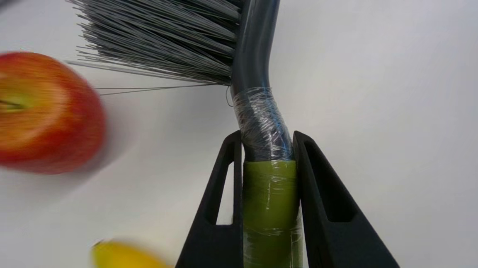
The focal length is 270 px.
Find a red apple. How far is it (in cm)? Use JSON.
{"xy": [34, 111], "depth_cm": 16.0}
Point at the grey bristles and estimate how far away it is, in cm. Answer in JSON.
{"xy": [167, 41], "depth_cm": 12.5}
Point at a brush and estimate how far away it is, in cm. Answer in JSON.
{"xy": [271, 211], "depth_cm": 10.4}
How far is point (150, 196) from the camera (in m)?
0.217
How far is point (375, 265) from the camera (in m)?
0.066
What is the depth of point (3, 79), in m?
0.160
